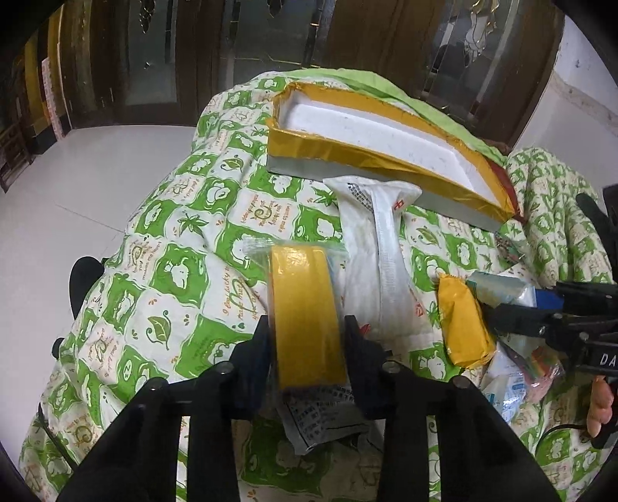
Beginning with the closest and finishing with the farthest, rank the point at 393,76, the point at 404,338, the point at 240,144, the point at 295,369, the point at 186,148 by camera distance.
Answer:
the point at 295,369 → the point at 404,338 → the point at 240,144 → the point at 393,76 → the point at 186,148

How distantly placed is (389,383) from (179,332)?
4.35 inches

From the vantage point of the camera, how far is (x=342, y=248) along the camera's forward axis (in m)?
0.147

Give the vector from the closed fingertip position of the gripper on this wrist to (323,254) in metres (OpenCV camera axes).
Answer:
(0.009, -0.038, 0.007)

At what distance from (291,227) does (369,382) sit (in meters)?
0.124

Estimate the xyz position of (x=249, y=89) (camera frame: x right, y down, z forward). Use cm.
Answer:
(-9.2, -26.8, 29.5)

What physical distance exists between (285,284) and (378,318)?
0.057 m

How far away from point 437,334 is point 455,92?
112.0 cm

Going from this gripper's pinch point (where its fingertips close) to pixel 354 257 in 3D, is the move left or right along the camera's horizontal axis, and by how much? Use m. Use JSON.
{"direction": "right", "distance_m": 0.028}

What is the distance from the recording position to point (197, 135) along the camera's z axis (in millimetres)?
323

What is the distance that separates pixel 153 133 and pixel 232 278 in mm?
1460

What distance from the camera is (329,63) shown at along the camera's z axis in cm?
75.9

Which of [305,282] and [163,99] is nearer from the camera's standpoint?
[305,282]

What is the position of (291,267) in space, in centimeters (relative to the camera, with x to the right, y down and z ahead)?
(-0.9, 0.4, 12.7)

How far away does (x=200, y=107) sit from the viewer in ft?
3.325

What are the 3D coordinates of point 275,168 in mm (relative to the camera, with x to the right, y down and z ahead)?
(-29, -81, 197)

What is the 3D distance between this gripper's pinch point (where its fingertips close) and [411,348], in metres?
0.073

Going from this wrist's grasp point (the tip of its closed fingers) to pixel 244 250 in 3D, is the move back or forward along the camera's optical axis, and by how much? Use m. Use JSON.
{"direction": "forward", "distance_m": 0.021}

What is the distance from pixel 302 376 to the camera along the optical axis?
9.6cm

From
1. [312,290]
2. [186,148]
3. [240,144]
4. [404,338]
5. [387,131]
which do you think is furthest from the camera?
[186,148]

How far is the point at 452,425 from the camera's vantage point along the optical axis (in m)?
0.048

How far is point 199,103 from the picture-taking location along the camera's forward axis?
99.6 centimetres

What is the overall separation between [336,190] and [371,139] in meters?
0.197

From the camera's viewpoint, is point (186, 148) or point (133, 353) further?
point (186, 148)

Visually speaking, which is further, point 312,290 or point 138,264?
point 138,264

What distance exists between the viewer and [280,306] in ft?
0.370

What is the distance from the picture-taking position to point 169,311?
12.4 centimetres
